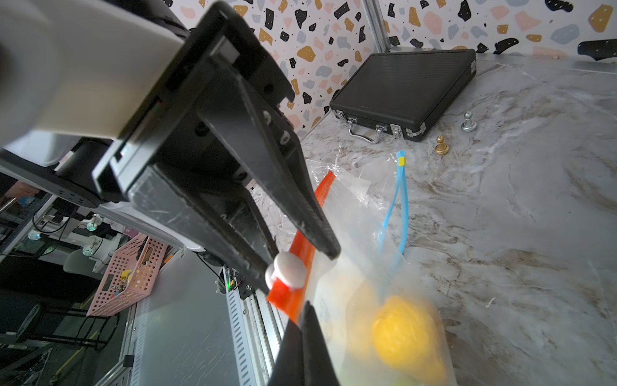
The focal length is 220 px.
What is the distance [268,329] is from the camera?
463 mm

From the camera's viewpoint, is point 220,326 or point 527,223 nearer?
point 527,223

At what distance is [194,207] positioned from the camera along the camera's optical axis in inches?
3.85

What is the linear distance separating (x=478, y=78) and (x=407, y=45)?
31.5 centimetres

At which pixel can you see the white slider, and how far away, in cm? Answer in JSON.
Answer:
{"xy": [285, 269], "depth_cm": 9.5}

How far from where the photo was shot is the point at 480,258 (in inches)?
13.24

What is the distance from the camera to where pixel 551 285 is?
11.19 inches

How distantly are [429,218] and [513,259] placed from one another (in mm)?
121

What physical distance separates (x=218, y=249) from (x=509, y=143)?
50.7cm

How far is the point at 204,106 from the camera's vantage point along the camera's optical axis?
0.311ft

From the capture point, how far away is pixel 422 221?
16.08 inches

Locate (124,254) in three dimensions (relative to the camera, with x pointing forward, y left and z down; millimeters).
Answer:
(967, 832, 261)

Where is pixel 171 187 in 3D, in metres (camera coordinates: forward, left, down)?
(0.096, 0.061, -0.002)

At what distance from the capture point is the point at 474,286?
32.4 cm

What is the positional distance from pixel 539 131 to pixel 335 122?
467 mm

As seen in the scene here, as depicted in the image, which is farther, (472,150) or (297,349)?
(472,150)

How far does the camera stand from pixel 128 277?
91.8 cm

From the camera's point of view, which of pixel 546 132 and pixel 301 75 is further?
pixel 301 75
